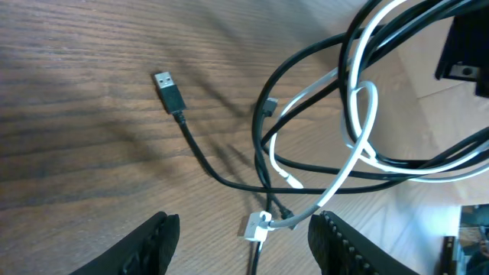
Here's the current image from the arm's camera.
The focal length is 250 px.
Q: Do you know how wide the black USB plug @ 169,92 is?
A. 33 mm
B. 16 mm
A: B.
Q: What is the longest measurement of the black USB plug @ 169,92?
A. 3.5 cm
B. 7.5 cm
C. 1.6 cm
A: A.
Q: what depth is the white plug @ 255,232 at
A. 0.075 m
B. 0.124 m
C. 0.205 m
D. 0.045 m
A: C.
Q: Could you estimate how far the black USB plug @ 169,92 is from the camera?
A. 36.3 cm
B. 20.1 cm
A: B.
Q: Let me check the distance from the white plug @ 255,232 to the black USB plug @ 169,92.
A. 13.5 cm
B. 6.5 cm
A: A.
